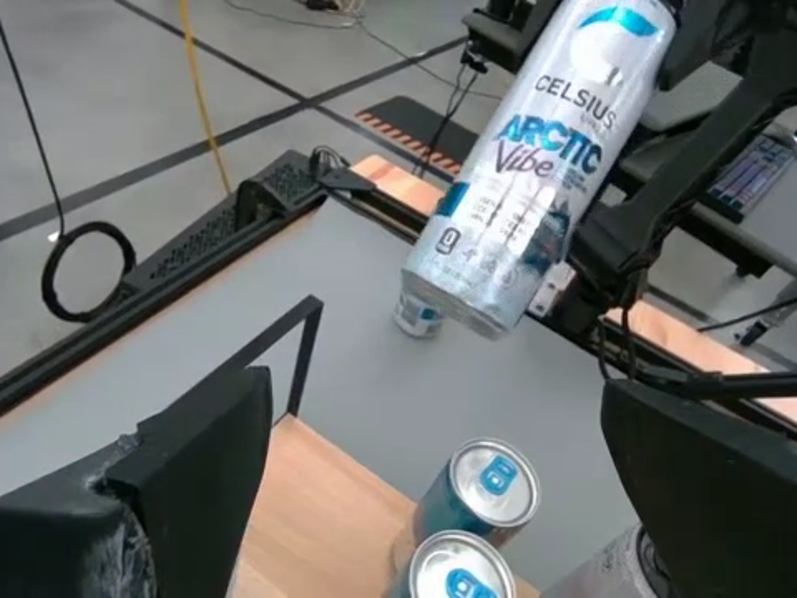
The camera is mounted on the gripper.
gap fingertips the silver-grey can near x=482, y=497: 0.199 metres
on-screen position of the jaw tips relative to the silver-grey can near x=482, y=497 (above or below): above
